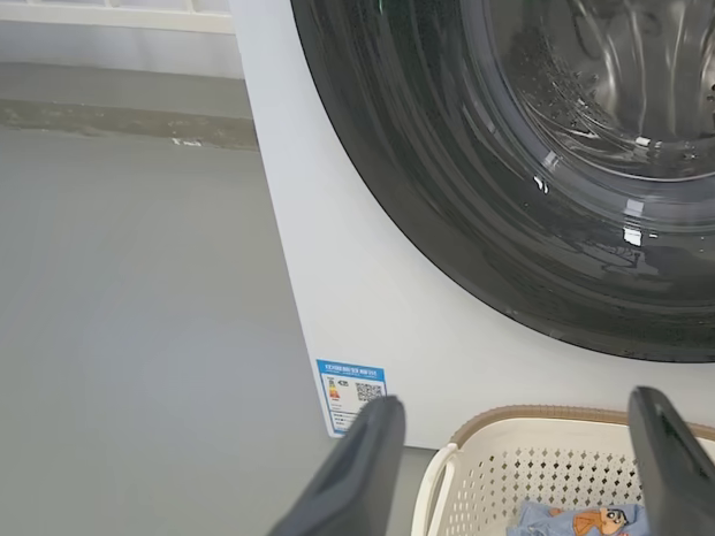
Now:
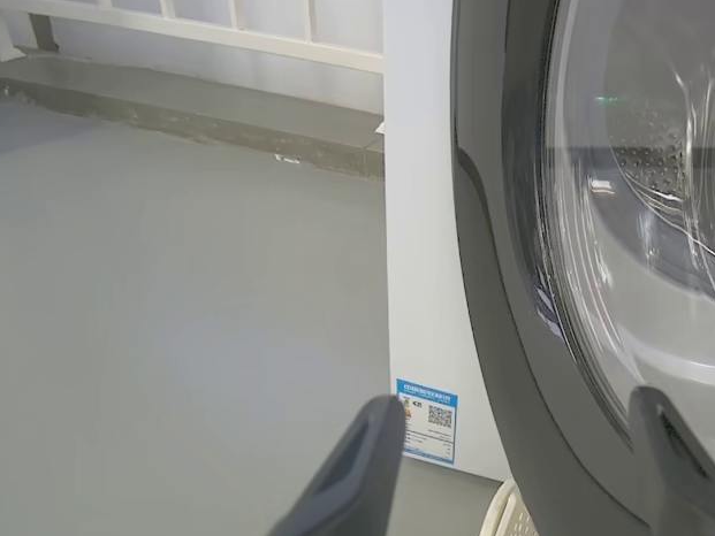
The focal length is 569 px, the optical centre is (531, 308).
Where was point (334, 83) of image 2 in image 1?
[229, 55]
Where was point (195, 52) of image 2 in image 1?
[70, 37]
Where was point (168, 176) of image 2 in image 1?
[58, 176]
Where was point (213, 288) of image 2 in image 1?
[119, 289]
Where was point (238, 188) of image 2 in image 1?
[138, 179]
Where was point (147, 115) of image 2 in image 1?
[27, 112]
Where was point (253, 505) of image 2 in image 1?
[185, 512]
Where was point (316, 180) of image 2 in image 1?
[222, 161]
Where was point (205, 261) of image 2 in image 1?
[107, 262]
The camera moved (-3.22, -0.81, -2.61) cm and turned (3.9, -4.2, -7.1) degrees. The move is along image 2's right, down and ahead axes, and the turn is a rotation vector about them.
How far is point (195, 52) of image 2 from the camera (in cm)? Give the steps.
Match in image 1: (70, 37)
Lens distortion: too large to triangulate
Depth ≈ 129.6 cm
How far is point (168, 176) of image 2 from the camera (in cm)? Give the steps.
Match in image 1: (58, 176)
Lens distortion: too large to triangulate
Depth ≈ 109.6 cm
